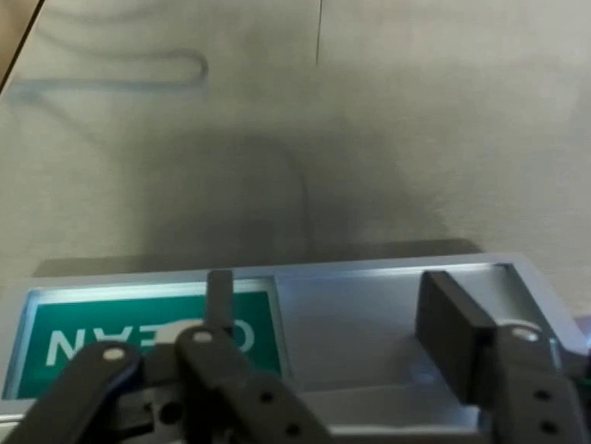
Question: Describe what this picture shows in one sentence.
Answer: A black gripper is over a silver frame with a green panel bearing white, upside-down lettering, on a greyish surface.

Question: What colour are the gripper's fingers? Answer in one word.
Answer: Black

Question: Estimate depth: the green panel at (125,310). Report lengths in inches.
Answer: 7.0

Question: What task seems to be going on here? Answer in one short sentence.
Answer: The gripper seems to be about to slide or handle part of a sign in a silver frame.

